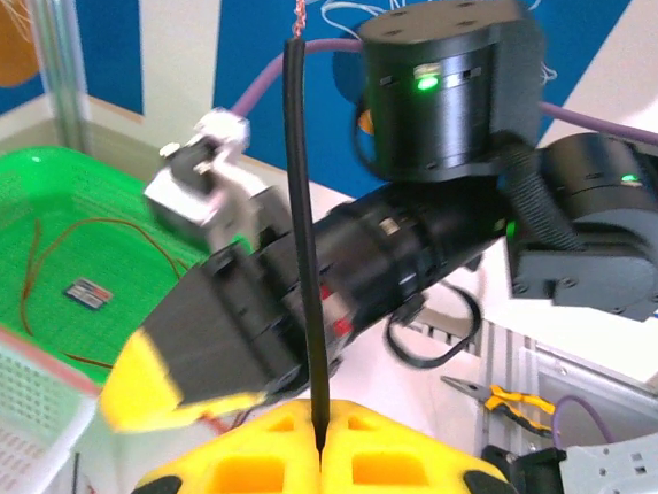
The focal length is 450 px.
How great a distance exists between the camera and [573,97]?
498mm

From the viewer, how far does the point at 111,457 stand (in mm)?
452

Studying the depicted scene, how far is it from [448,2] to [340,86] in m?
0.395

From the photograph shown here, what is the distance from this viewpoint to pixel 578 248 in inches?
7.04

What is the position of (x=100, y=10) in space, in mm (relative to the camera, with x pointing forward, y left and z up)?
(596, 305, 315)

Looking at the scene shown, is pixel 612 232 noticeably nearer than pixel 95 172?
Yes

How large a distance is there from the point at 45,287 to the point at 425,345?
525mm

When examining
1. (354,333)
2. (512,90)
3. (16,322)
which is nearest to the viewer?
(512,90)

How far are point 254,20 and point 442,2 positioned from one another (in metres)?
0.422

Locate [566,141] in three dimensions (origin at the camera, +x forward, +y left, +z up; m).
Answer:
(0.212, -0.110, 0.048)

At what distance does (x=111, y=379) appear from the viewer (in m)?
0.173

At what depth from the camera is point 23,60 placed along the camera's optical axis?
60.0 cm

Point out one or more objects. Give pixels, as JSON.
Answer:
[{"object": "black cable", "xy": [299, 213]}, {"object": "thin red wire", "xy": [30, 264]}]

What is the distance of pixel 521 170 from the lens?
0.578ft

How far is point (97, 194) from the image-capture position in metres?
0.636

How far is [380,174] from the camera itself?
0.203 meters

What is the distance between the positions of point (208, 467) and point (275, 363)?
4.23 inches
